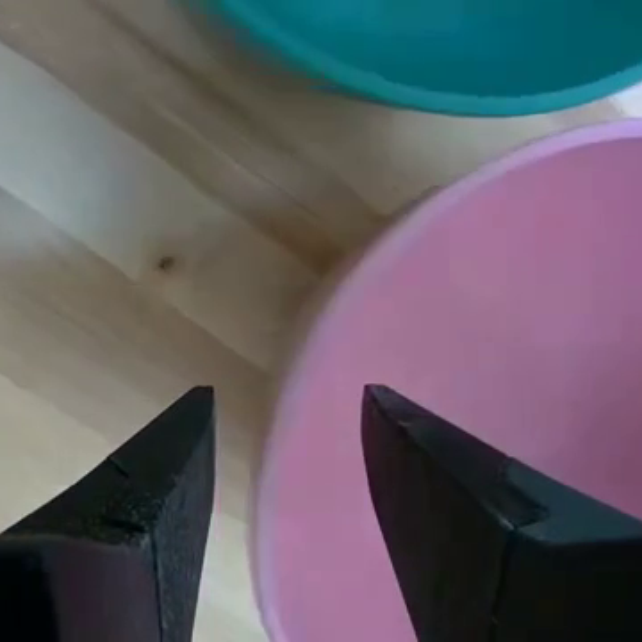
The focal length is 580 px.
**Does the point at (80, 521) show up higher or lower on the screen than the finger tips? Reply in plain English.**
In the camera image, the point at (80, 521) appears lower than the finger tips.

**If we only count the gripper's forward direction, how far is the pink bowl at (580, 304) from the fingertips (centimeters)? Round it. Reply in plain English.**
The along-axis distance from the fingertips to the pink bowl at (580, 304) works out to 6 cm.

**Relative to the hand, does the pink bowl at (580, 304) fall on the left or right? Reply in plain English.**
Aligning the TCP with the pink bowl at (580, 304) requires a shift to the right.

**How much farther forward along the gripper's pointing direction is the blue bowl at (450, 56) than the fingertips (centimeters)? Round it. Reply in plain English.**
The forward distance from the fingertips along the gripper's pointing direction to the blue bowl at (450, 56) is 7 cm.

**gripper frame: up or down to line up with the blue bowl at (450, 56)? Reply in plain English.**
In the gripper's own frame, the vertical direction toward the blue bowl at (450, 56) is up.

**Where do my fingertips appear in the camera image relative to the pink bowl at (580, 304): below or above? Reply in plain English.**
In the camera image, the fingertips are below the pink bowl at (580, 304).

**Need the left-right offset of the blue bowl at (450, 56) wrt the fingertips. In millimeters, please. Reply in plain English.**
The left/right gap between the gripper fingers and the blue bowl at (450, 56) measures 43 mm right.

